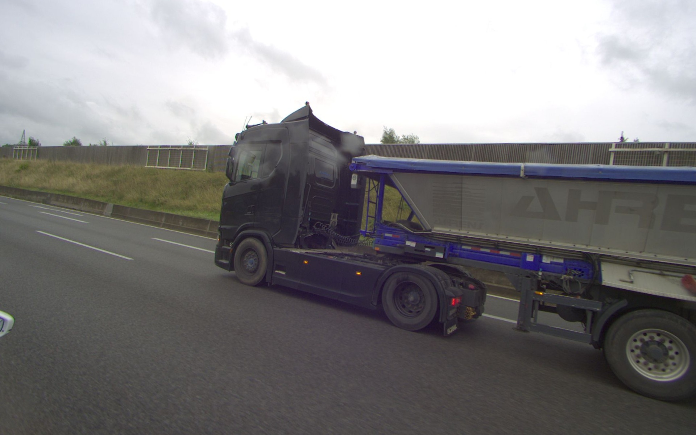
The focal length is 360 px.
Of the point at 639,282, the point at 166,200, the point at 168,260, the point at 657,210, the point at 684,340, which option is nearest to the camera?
the point at 684,340

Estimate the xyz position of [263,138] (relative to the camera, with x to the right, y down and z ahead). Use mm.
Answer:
(-2008, -1985, 8312)

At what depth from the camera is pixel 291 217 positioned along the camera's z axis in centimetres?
728

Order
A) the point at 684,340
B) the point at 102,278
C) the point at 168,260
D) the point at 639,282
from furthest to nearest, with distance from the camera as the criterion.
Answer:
the point at 168,260 > the point at 102,278 > the point at 639,282 > the point at 684,340

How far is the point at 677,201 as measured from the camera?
4.43 meters

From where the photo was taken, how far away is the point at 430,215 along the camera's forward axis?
7353 millimetres

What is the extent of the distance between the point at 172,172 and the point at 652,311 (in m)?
37.2

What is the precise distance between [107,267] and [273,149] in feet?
14.0

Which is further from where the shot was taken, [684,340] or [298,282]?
[298,282]

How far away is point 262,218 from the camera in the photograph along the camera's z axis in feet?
25.5

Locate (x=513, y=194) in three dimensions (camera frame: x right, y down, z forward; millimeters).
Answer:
(2498, -479, 5441)

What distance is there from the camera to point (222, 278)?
827 centimetres

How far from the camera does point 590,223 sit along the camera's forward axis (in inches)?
197

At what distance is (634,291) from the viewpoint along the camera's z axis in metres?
4.87

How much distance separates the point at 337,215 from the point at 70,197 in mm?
32793

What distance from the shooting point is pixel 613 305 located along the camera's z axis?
4.59 meters

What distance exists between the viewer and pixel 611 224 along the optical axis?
4.91 m

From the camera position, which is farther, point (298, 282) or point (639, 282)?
point (298, 282)

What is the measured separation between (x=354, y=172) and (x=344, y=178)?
4.03 feet

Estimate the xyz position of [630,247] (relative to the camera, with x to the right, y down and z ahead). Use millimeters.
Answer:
(3822, 267, 4871)

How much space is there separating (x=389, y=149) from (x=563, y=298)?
5.27m

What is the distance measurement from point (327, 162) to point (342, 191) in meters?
0.80

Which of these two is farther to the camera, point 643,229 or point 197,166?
point 197,166
